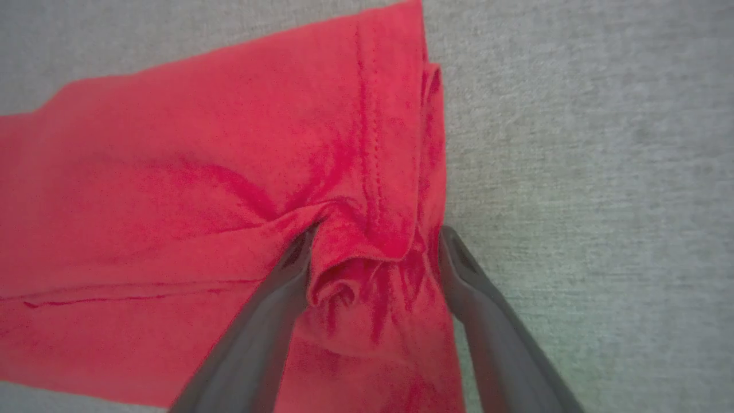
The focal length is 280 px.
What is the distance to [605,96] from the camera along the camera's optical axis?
0.255ft

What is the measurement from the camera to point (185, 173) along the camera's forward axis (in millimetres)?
110

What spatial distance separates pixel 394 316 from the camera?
9.6 centimetres

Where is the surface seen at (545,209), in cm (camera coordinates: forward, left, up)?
(8.4, -5.3, -0.1)

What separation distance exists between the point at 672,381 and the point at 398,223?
93 millimetres

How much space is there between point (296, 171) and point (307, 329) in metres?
0.056

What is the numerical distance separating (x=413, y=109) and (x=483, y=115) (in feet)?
0.071

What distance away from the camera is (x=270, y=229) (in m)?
0.099

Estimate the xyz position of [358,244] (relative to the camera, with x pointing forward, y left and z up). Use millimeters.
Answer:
(91, 3, -12)

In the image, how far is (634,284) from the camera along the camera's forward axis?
0.258 feet

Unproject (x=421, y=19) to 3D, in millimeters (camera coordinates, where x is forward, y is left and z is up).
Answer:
(88, -17, 59)

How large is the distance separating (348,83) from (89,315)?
162 millimetres

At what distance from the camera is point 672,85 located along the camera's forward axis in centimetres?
7.3

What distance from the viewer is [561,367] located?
86 mm

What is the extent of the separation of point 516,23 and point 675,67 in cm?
4.5

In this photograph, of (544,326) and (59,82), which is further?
(59,82)

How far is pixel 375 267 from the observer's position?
95 mm

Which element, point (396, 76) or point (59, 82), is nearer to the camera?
point (396, 76)

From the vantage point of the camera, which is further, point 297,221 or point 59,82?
point 59,82

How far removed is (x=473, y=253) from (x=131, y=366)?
0.156 metres

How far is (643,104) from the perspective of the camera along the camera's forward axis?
0.247ft
